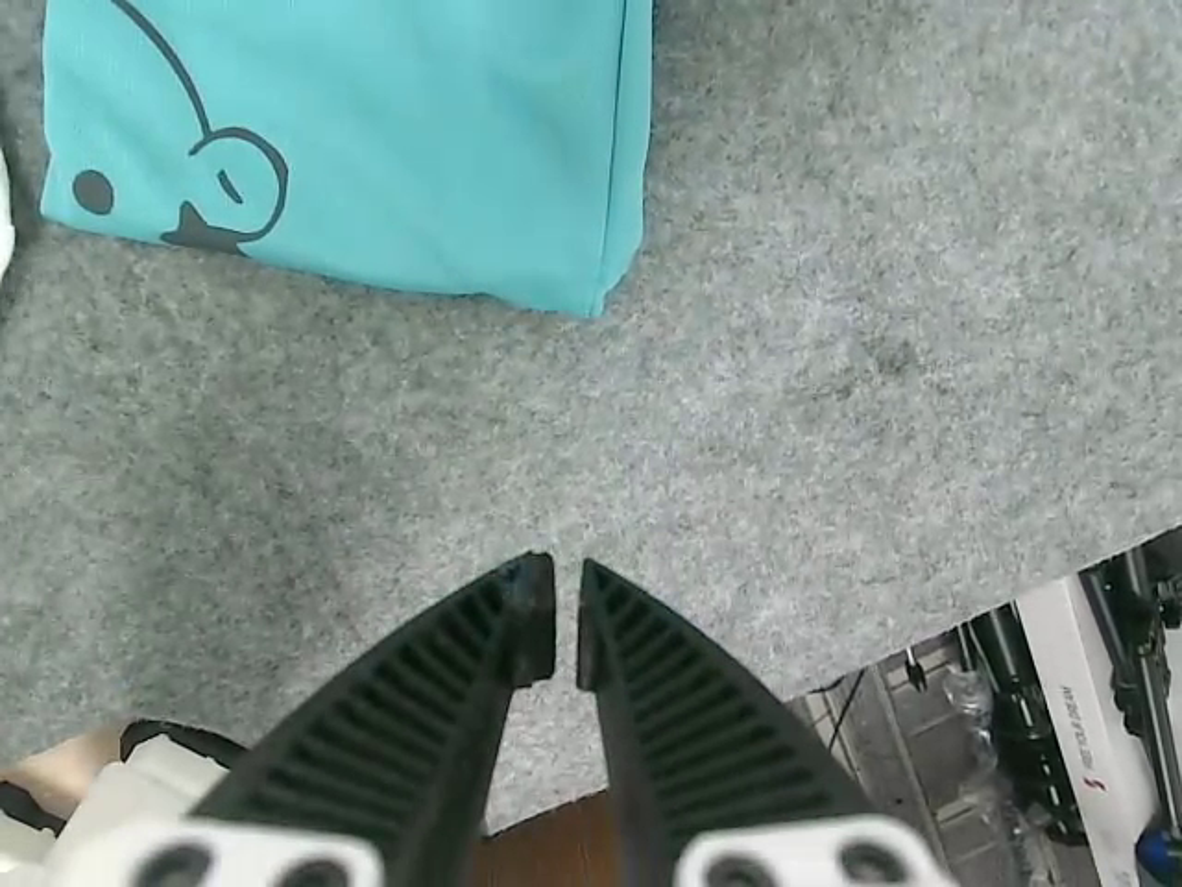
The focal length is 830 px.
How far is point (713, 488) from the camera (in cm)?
27.4
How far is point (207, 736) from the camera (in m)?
0.264
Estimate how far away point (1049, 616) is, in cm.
113.2
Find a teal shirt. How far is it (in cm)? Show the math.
Location: (425, 146)
Edge pixels: (51, 151), (644, 158)
Size in pixels = sqrt((644 - 51)^2 + (158 - 151)^2) = 593 px
Actual size: about 14.6 cm
Distance = focal length * actual size / size in pixels = 830 * 14.6 / 593 = 20.4 cm
